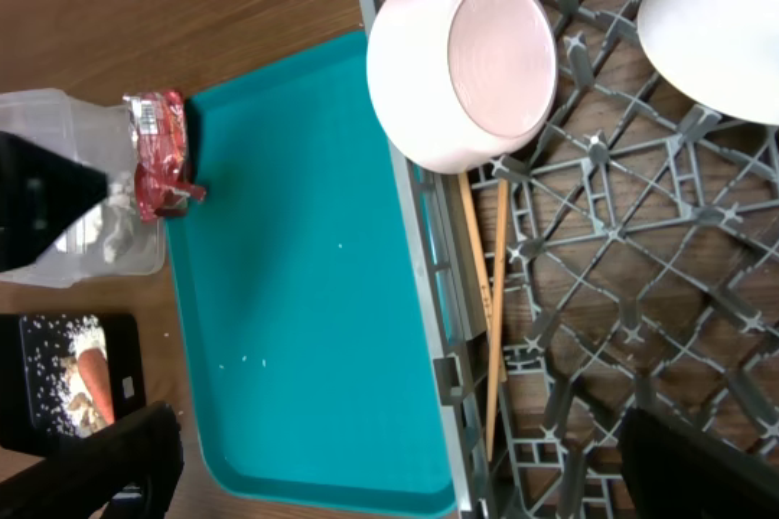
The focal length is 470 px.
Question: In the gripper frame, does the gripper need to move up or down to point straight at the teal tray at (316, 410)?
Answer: It's down in the gripper's frame.

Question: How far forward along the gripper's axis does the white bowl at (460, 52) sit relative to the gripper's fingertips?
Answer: Around 18.6 cm forward.

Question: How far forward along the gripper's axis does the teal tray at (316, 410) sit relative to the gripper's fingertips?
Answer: Around 27.3 cm forward.

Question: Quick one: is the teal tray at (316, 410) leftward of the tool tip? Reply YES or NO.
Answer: YES

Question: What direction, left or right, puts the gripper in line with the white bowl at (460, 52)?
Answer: My answer: right.

